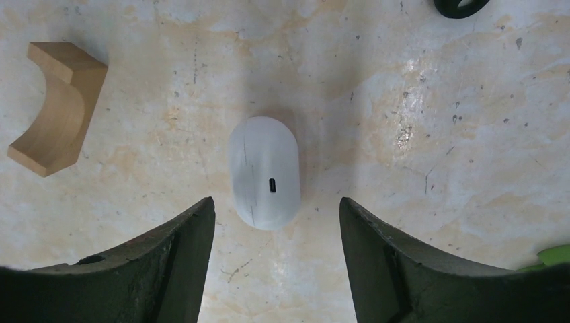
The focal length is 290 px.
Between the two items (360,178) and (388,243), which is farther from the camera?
(360,178)

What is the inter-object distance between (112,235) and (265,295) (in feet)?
0.41

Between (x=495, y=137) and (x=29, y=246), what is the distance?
342 mm

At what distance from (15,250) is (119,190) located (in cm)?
13.0

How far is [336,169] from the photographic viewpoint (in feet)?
0.56

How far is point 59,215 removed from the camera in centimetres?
21.9

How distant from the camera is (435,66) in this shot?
0.469 feet

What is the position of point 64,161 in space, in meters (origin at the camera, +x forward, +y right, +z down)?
(0.182, -0.140, -0.002)

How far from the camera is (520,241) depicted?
0.17 metres

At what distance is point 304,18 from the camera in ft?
0.47

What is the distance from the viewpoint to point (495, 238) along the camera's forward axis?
175 mm

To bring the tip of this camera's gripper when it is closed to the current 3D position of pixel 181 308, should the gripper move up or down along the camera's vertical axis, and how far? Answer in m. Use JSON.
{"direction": "down", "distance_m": 0.028}

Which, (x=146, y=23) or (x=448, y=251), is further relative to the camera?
(x=448, y=251)

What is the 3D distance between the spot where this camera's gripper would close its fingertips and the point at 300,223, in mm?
47

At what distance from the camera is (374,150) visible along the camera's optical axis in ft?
0.54

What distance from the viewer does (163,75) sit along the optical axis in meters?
0.16

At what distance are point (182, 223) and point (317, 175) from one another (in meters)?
0.09

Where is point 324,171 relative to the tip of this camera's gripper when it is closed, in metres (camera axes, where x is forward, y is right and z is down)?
(0.025, 0.027, -0.015)

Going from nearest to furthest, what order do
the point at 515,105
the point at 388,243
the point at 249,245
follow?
the point at 388,243, the point at 515,105, the point at 249,245

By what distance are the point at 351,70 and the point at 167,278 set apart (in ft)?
0.41

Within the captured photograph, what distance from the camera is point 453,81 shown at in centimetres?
14.4

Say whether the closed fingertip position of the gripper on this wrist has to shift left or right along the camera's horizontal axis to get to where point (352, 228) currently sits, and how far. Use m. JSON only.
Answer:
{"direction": "right", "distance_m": 0.032}

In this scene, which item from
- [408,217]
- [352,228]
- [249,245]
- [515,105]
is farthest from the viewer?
[249,245]

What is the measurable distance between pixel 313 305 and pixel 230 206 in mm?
100

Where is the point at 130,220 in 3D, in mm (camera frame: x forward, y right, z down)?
(210, -113, 41)

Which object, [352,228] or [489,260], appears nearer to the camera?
[352,228]

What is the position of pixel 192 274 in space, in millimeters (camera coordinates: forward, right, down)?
(108, -35, 42)
